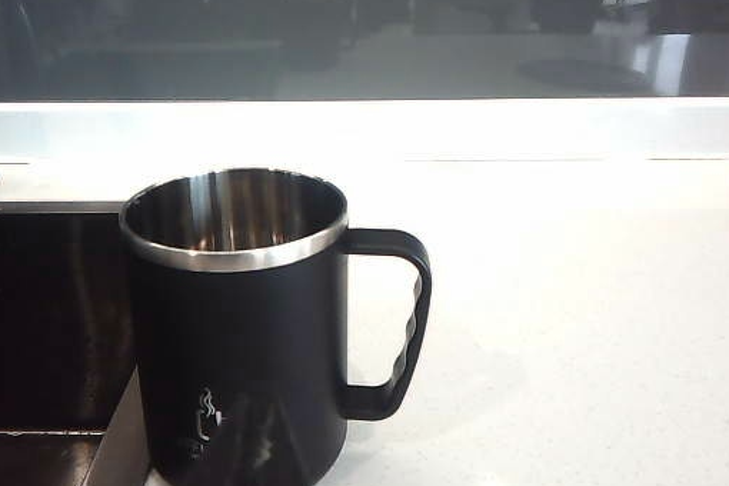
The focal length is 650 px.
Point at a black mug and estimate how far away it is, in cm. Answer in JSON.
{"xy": [237, 253], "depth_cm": 20.3}
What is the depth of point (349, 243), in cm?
23.6
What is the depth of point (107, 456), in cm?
25.6
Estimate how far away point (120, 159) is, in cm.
62.1
